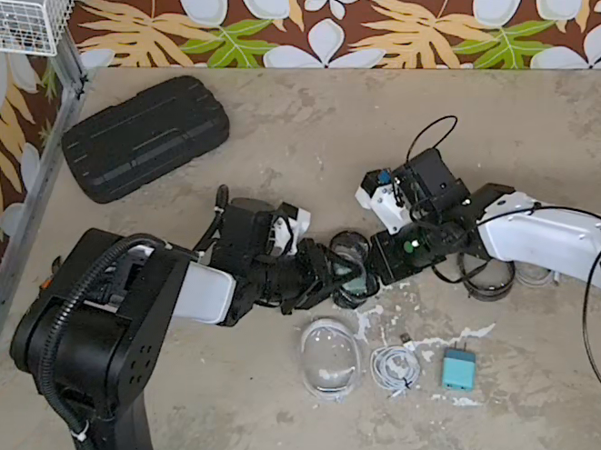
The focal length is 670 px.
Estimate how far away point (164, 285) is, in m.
0.538
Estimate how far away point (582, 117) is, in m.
1.177
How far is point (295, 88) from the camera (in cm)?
121.8
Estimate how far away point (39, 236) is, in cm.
102.6
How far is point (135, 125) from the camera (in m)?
1.075
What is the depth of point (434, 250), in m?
0.823
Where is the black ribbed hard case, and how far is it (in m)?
(180, 117), 1.098 m
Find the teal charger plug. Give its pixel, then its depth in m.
(459, 368), 0.873 m
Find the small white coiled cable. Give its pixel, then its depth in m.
(397, 368), 0.891 m
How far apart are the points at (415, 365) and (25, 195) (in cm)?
70.5
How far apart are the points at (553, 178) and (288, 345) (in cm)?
50.2
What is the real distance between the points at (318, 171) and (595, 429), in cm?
55.0
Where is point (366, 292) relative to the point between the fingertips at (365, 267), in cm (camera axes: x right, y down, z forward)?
0.1, 3.3, -0.9
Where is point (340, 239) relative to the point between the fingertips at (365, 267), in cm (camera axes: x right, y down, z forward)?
-3.7, -3.9, 1.2
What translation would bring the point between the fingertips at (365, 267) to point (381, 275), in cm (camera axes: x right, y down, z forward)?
1.9, -0.9, -9.6
